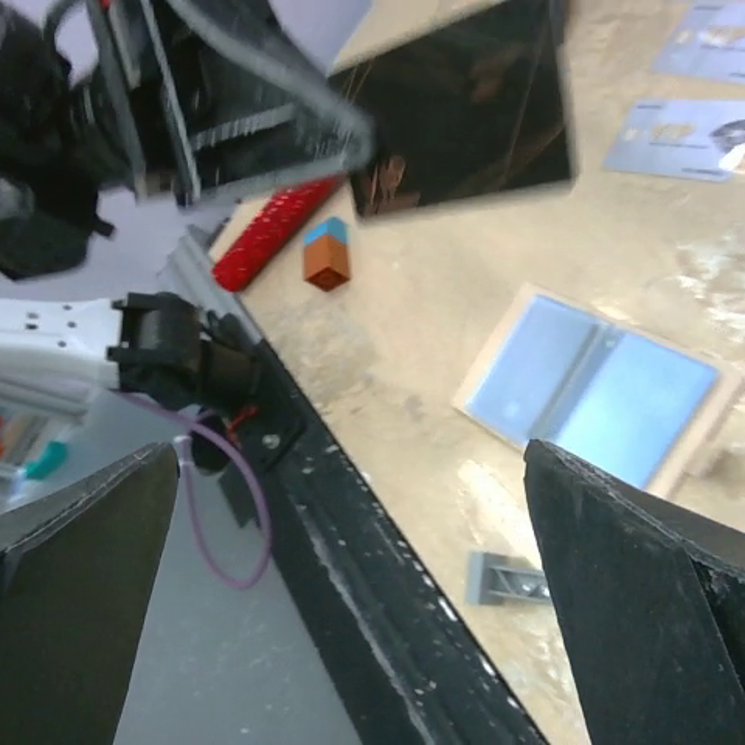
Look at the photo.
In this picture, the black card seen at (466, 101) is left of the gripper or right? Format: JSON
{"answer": "right"}
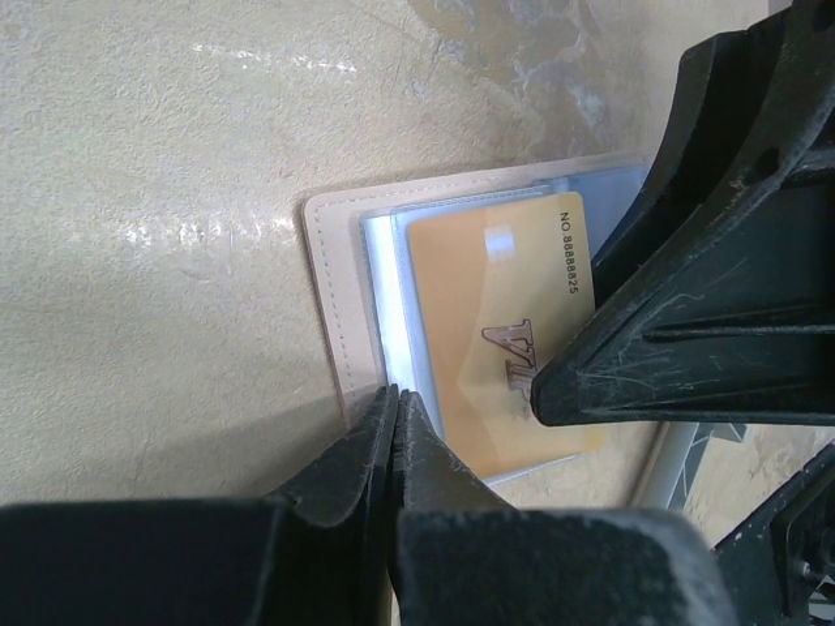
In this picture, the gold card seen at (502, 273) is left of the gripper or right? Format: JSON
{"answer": "right"}
